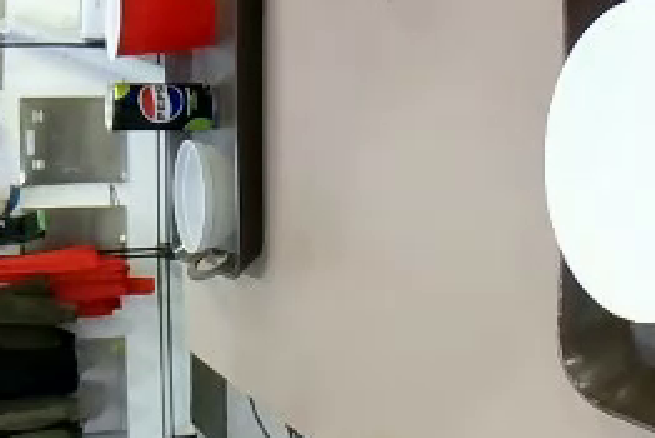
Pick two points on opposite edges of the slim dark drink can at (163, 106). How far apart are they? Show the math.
Real size ≈ 11.7 cm
Edge pixels: (106, 106), (213, 106)
Apparent size = 213 − 106 = 107 px
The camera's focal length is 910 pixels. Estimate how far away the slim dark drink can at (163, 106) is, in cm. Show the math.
Distance = focal length × real size ÷ apparent size = 910 × 11.7 ÷ 107 = 99.5 cm
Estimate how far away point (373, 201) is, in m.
0.63
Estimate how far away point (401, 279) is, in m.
0.60
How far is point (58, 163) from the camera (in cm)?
408.8
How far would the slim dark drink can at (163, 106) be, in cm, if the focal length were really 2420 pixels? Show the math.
Distance = focal length × real size ÷ apparent size = 2420 × 11.7 ÷ 107 = 264.6 cm
